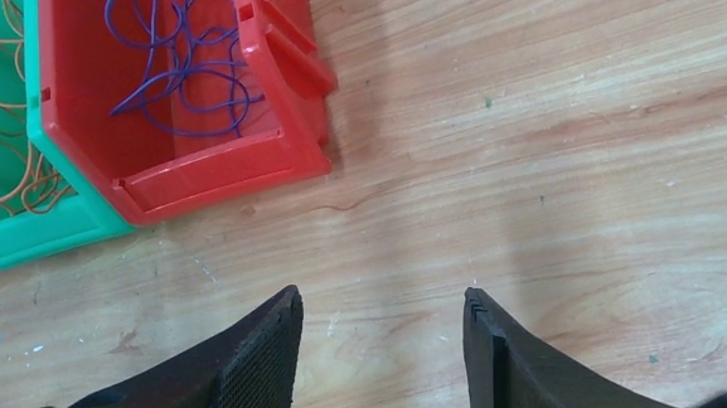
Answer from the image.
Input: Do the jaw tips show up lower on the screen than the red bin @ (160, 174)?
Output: yes
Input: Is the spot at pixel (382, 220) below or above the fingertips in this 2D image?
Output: above
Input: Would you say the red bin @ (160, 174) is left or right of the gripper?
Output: left
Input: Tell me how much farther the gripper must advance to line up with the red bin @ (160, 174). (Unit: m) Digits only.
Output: 0.112
